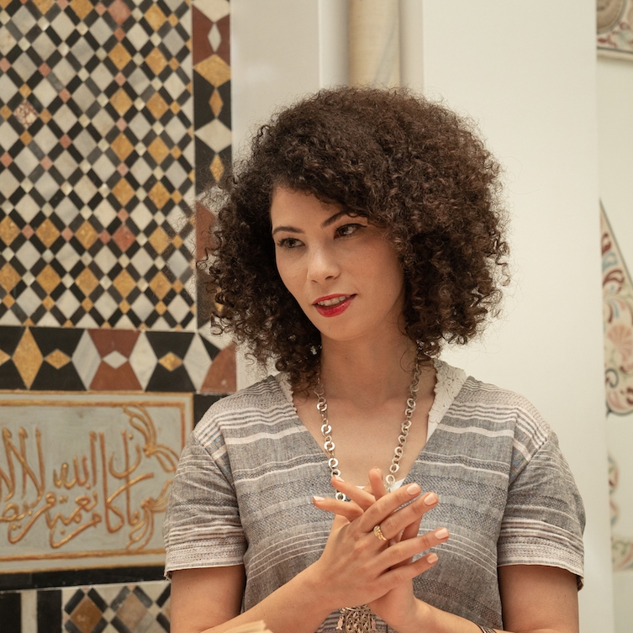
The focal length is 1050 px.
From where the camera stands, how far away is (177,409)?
3530 mm

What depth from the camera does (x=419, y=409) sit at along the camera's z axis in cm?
201

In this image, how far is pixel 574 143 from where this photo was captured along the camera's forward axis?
338 centimetres

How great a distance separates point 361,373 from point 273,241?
1.16ft

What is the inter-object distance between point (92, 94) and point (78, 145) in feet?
0.59

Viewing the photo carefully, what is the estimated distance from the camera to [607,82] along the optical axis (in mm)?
4252

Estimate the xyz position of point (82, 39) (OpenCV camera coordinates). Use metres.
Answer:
(-0.77, -0.91, 3.52)

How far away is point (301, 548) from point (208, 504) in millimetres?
194

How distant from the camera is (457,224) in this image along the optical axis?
2.00 m

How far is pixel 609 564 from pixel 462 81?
1.57 metres

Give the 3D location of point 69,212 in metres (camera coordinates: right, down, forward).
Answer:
(-0.80, -0.34, 3.44)

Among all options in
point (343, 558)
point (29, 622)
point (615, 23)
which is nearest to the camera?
point (343, 558)

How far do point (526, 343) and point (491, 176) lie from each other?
3.93 ft

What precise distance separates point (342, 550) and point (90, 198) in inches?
85.1

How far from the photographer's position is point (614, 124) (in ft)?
13.9

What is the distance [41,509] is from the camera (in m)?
3.28

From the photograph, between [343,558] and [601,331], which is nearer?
[343,558]

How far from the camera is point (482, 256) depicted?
2.07 metres

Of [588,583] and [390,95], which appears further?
[588,583]

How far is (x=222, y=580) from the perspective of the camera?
1.87 m

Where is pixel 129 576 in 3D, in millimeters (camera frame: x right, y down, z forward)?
(-602, 835, 3380)

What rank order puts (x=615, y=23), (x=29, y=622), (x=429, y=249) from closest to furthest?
(x=429, y=249) < (x=29, y=622) < (x=615, y=23)

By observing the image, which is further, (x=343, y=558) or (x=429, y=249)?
(x=429, y=249)
